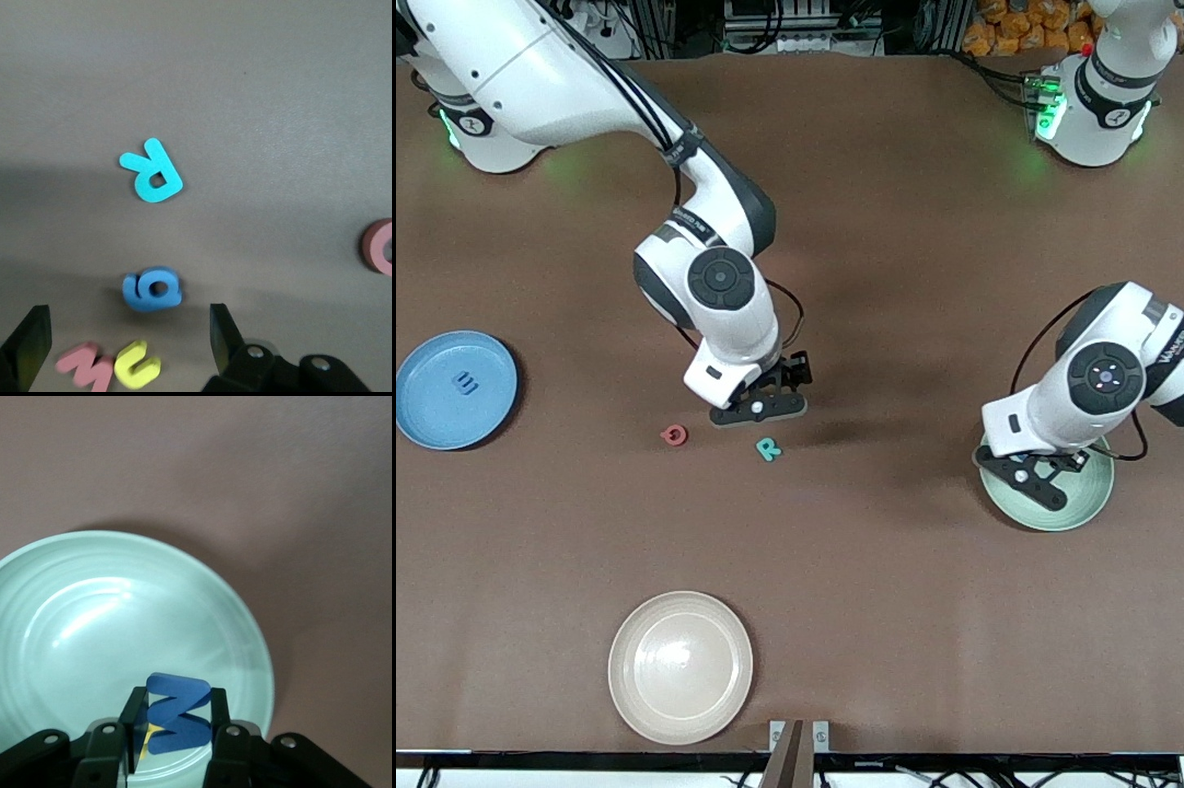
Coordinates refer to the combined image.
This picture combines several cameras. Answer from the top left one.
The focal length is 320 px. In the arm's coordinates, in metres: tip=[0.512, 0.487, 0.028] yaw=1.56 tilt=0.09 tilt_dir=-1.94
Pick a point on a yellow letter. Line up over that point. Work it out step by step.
Yellow letter: pixel (136, 365)
Spot straight below the gripper: (135, 295)
Gap right in the picture ≈ 0.000 m
Gap up in the picture ≈ -0.048 m
Picture right, in the arm's axes = (cos(yaw), sin(yaw)) = (cos(1.56), sin(1.56)) = (0.011, 1.000)
Picture up, in the arm's axes = (-sin(yaw), cos(yaw)) = (-1.000, 0.011)
Move = gap right * picture right + gap up * picture up = 0.000 * (0.011, 1.000) + (-0.048) * (-1.000, 0.011) = (0.048, -0.001) m
New position = tip + move = (0.512, 0.487) + (0.048, -0.001) = (0.560, 0.486) m
Length of the move = sqrt(0.048^2 + (-0.001)^2) = 0.048 m
Lined up to begin with (within 0.02 m)? 0.048 >= 0.02, so no
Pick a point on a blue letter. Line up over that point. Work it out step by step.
Blue letter: pixel (151, 289)
Spot straight below the gripper: (135, 295)
Gap right in the picture ≈ 0.009 m
Gap up in the picture ≈ 0.002 m
Picture right, in the arm's axes = (cos(yaw), sin(yaw)) = (cos(1.56), sin(1.56)) = (0.011, 1.000)
Picture up, in the arm's axes = (-sin(yaw), cos(yaw)) = (-1.000, 0.011)
Move = gap right * picture right + gap up * picture up = 0.009 * (0.011, 1.000) + 0.002 * (-1.000, 0.011) = (-0.002, 0.009) m
New position = tip + move = (0.512, 0.487) + (-0.002, 0.009) = (0.510, 0.496) m
Length of the move = sqrt((-0.002)^2 + 0.009^2) = 0.009 m
Lined up to begin with (within 0.02 m)? 0.009 < 0.02, so yes
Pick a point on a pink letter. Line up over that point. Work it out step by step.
Pink letter: pixel (87, 367)
Spot straight below the gripper: (135, 295)
Gap right in the picture ≈ -0.031 m
Gap up in the picture ≈ -0.046 m
Picture right, in the arm's axes = (cos(yaw), sin(yaw)) = (cos(1.56), sin(1.56)) = (0.011, 1.000)
Picture up, in the arm's axes = (-sin(yaw), cos(yaw)) = (-1.000, 0.011)
Move = gap right * picture right + gap up * picture up = -0.031 * (0.011, 1.000) + (-0.046) * (-1.000, 0.011) = (0.046, -0.032) m
New position = tip + move = (0.512, 0.487) + (0.046, -0.032) = (0.558, 0.455) m
Length of the move = sqrt(0.046^2 + (-0.032)^2) = 0.056 m
Lined up to begin with (within 0.02 m)? 0.056 >= 0.02, so no
